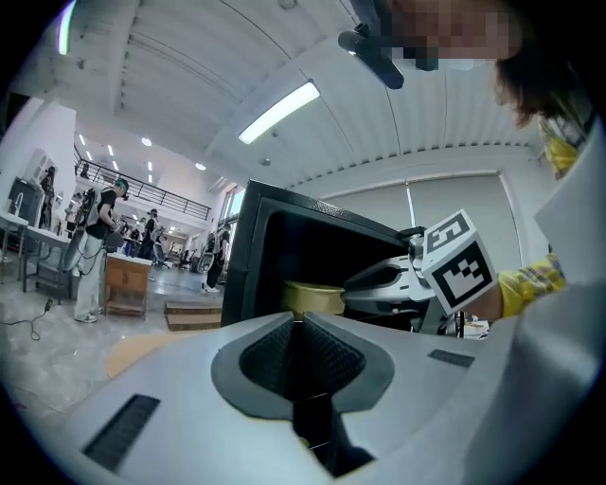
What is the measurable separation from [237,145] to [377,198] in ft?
7.997

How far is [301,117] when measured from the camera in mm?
1445

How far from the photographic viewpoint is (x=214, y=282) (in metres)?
2.680

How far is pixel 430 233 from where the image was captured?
140 mm

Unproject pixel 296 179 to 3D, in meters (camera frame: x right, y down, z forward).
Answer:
(-0.112, -1.304, 2.824)

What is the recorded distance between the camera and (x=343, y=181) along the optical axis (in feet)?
7.779

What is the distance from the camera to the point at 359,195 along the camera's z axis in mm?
2314

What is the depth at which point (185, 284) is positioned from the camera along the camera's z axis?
2621 millimetres

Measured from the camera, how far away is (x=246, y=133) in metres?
1.413

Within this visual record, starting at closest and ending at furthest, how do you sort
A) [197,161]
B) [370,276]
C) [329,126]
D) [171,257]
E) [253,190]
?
[253,190] < [370,276] < [329,126] < [197,161] < [171,257]

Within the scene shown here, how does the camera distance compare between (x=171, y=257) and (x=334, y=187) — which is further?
(x=171, y=257)

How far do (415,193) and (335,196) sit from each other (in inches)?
52.99

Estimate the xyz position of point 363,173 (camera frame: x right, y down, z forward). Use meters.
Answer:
(1.020, -1.148, 2.157)

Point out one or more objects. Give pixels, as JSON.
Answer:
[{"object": "fridge", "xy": [276, 247]}, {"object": "container", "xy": [311, 297]}]

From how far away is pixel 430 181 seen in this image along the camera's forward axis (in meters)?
1.664

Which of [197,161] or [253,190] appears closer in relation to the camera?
[253,190]

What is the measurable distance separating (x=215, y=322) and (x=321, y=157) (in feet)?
9.727

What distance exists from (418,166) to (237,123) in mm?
2663
